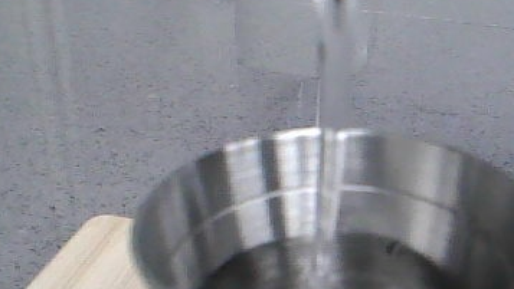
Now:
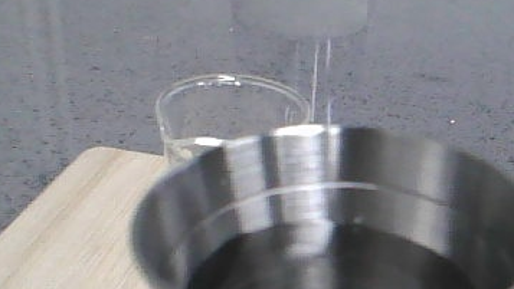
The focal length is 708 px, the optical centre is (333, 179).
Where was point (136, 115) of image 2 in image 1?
[138, 178]
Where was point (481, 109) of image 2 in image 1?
hidden
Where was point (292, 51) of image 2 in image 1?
[290, 107]
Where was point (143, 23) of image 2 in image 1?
[147, 81]
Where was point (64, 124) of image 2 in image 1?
[70, 188]
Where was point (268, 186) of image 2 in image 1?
moved
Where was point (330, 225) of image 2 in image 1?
moved
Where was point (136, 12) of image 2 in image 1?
[140, 69]
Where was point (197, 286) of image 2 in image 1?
moved
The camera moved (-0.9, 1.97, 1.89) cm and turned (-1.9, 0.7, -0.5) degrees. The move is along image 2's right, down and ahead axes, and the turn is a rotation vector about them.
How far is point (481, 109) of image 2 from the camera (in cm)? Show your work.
Match in image 1: hidden, so can't triangulate
Estimated depth ~ 43.6 cm
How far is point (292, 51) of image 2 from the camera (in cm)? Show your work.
Match in image 1: (290, 107)
Lens distortion: small
With the camera's turn undone = (290, 107) rotated by (1.9, -0.7, 0.5) degrees = (282, 83)
Disparity in y = 83 - 51 = 32 px
Pixels from centre = 83 - 179 = -96 px
Depth = (focal length * move down - pixels from centre * move ahead) / disparity = (708 * 1.97 - (-96) * 1.89) / 32 = (1394.76 - (-181.44)) / 32 = 1576.2 / 32 = 49.3 cm
